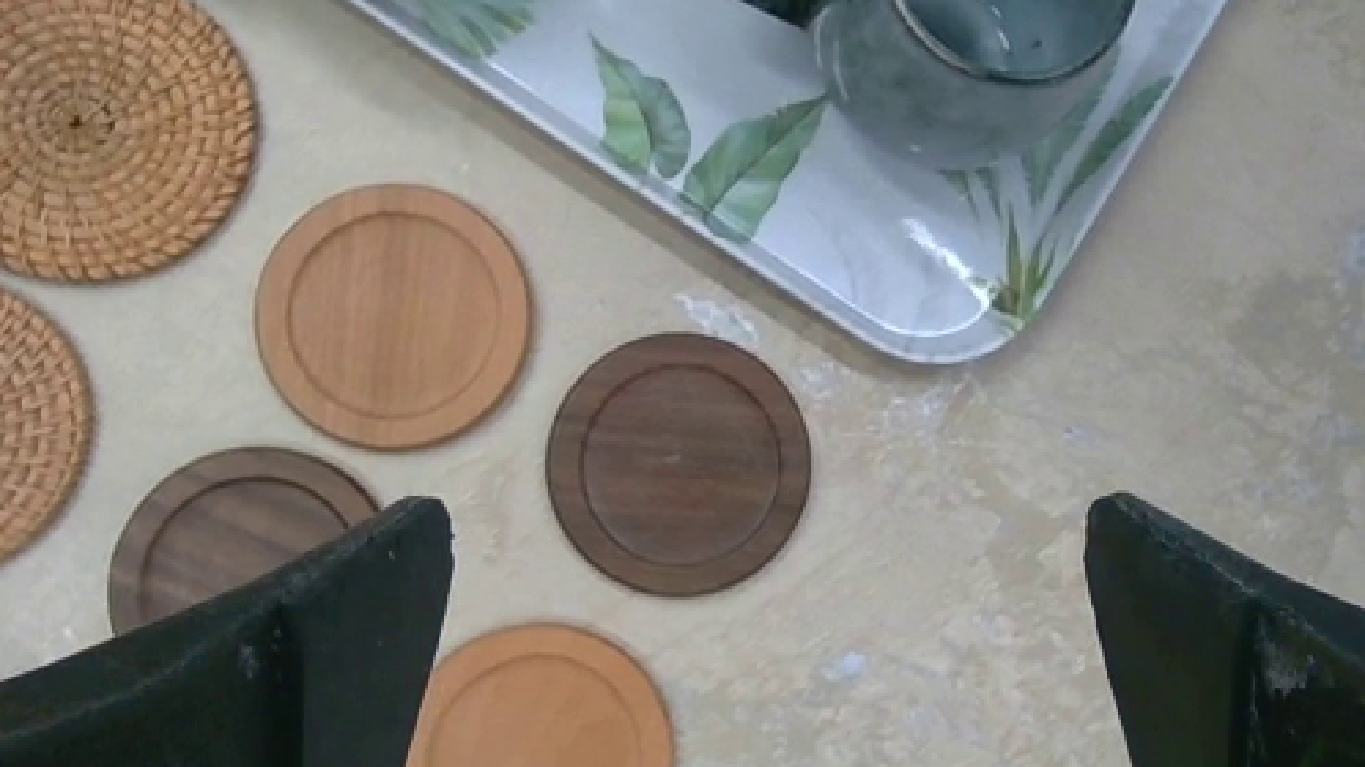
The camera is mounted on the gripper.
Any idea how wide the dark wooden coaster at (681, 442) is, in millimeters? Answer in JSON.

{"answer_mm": 89}

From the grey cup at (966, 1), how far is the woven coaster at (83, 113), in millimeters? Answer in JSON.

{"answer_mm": 304}

